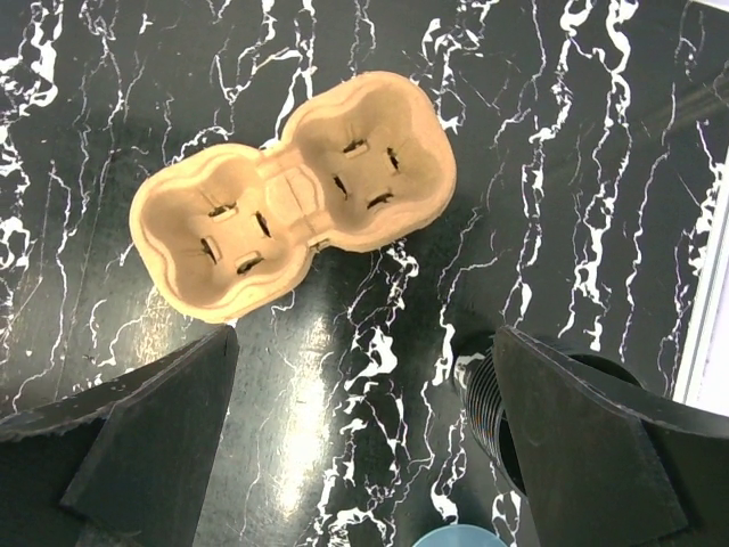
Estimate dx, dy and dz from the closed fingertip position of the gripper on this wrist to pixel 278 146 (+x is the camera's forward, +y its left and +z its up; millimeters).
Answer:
(143, 58, 106)

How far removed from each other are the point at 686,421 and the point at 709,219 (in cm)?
40.5

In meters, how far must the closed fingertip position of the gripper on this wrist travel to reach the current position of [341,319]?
0.222

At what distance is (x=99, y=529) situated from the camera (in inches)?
2.95

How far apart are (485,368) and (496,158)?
181mm

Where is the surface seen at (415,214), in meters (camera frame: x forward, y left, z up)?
(0.293, -0.030, 0.042)

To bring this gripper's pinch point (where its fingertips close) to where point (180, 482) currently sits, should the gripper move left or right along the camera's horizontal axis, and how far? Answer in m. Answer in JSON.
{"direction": "left", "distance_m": 0.043}

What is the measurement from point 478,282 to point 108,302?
0.305m

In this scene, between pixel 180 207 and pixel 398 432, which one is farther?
pixel 398 432

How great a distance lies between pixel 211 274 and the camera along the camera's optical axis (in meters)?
0.323

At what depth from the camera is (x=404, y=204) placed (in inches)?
11.62

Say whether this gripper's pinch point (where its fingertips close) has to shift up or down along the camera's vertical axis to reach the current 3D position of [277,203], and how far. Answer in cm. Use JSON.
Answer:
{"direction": "up", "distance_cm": 6.8}

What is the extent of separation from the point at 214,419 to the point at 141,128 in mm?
316

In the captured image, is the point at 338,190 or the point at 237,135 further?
the point at 237,135

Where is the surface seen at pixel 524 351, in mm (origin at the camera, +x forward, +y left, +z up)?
(120, -42, -20)

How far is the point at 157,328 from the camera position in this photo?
1.190ft

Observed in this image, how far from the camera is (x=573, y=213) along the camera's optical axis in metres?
0.378

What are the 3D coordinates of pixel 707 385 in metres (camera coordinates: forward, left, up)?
(0.387, -0.298, -0.094)

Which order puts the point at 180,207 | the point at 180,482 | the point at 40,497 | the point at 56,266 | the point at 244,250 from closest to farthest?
the point at 40,497 → the point at 180,482 → the point at 180,207 → the point at 244,250 → the point at 56,266

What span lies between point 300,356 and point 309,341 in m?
0.014

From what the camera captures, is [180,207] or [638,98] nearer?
[180,207]

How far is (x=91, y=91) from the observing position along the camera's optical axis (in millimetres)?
357

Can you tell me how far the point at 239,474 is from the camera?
368mm

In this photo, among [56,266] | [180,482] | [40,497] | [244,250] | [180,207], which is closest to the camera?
[40,497]

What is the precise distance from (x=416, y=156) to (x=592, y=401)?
0.251m

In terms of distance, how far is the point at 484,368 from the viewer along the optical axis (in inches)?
11.72

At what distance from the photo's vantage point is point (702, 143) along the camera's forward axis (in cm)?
38.3
